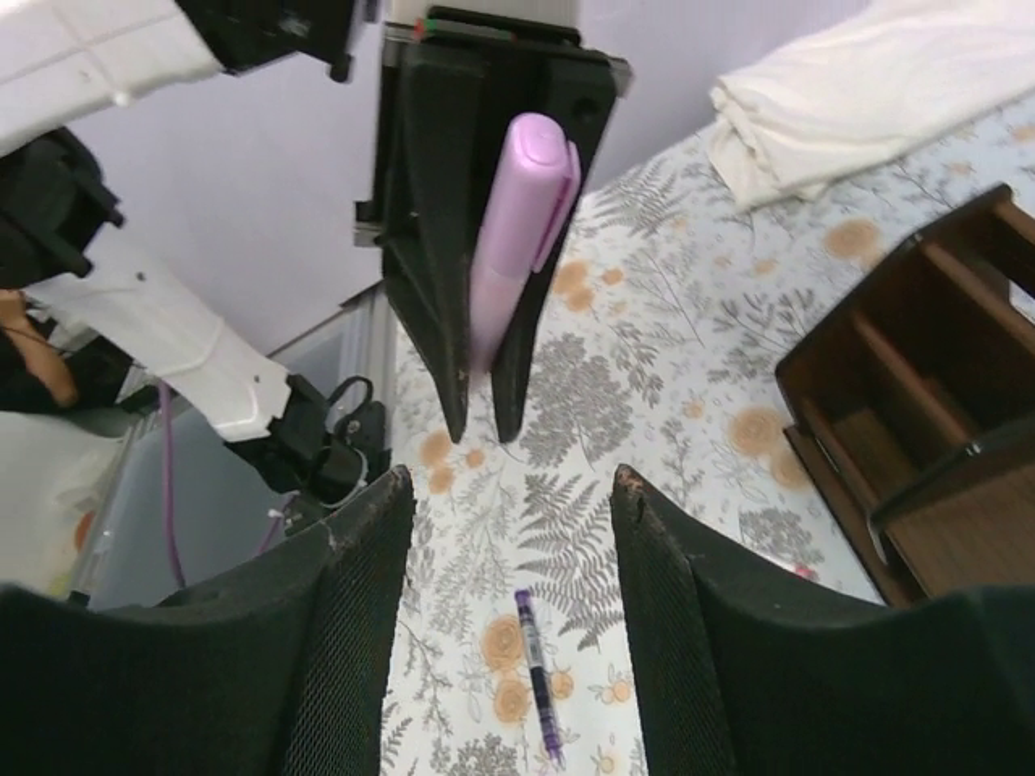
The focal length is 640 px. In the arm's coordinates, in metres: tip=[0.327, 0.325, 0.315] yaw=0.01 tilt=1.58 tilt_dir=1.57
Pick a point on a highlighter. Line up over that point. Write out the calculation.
Highlighter: at (515, 227)
Spot straight below the gripper: (787, 738)
Error right in the picture ≈ 0.014 m (measured in the arm's xy plane; from this camera angle, the point appears left of the landing spot)
Error up in the picture ≈ 0.061 m
Picture right, in the arm's axes = (cos(yaw), sin(yaw)) = (cos(0.01), sin(0.01)) = (1.000, 0.010)
Picture up, in the arm's axes = (-sin(yaw), cos(yaw)) = (-0.010, 1.000)
Move = error right * picture right + error up * picture up = 0.014 * (1.000, 0.010) + 0.061 * (-0.010, 1.000) = (0.013, 0.061) m
Target = tip + move = (0.327, 0.325) + (0.013, 0.061) = (0.340, 0.386) m
Length of the move = sqrt(0.013^2 + 0.061^2) = 0.062 m
Lined up already (within 0.02 m)? 0.062 >= 0.02, so no
